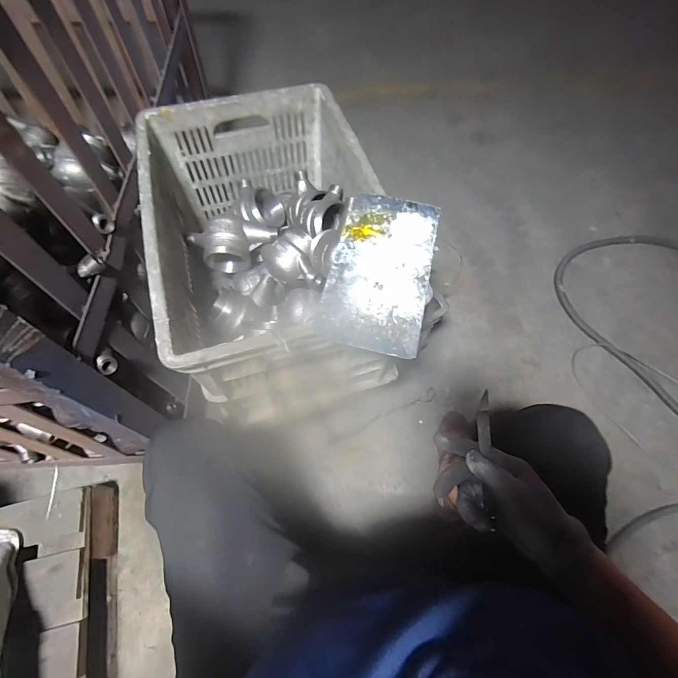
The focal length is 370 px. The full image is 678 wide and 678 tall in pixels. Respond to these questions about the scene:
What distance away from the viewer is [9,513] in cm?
64.4

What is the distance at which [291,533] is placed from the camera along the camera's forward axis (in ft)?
2.409

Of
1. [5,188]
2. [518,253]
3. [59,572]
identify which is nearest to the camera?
[5,188]

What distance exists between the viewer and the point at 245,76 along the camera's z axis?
5.036 ft

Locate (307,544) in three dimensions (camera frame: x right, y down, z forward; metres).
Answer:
(-0.062, 0.412, 0.740)

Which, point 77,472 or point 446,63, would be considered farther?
point 446,63

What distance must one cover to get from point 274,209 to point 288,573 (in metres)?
0.584

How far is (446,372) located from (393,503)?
0.339m

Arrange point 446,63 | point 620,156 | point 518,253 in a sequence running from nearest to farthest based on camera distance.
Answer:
1. point 518,253
2. point 620,156
3. point 446,63

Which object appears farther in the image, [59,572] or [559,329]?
[559,329]

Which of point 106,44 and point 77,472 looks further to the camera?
point 77,472

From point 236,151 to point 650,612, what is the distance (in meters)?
0.802

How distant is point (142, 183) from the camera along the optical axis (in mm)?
506

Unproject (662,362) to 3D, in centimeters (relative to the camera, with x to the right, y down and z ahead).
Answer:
(77.3, 5.6, 88.5)

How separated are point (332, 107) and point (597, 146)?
1.111 meters

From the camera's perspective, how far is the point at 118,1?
559 mm

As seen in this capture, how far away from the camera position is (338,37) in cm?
149.0

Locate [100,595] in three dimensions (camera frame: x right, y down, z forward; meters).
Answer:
(-0.429, 0.461, 0.664)

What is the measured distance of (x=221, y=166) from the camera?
2.249 ft

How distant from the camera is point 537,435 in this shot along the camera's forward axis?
1.637 feet

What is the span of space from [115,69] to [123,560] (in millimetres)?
869

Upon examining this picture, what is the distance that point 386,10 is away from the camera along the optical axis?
56.78 inches

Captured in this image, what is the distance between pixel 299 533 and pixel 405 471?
0.259m
